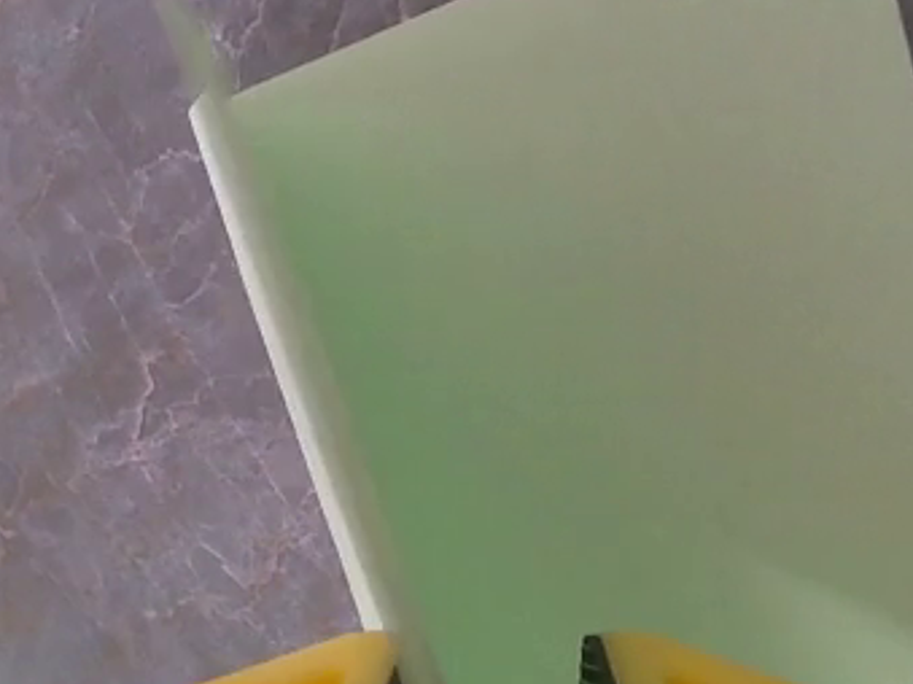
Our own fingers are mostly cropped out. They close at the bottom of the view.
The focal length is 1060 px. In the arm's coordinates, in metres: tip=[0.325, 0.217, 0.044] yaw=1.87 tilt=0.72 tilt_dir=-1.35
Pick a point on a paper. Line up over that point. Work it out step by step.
Paper: pixel (593, 246)
Where the gripper would land: (655, 549)
Gap right in the picture ≈ -0.009 m
Gap up in the picture ≈ 0.031 m
Picture right, in the arm's axes = (cos(yaw), sin(yaw)) = (cos(1.87), sin(1.87)) = (-0.295, 0.956)
Picture up, in the arm's axes = (-sin(yaw), cos(yaw)) = (-0.956, -0.295)
Move = gap right × picture right + gap up × picture up = -0.009 × (-0.295, 0.956) + 0.031 × (-0.956, -0.295) = (-0.027, -0.018) m
Goal = tip + move = (0.325, 0.217) + (-0.027, -0.018) = (0.298, 0.199) m
Distance to move = √((-0.027)² + (-0.018)²) = 0.032 m
Already lined up (within 0.02 m)? 0.032 ≥ 0.02, so no
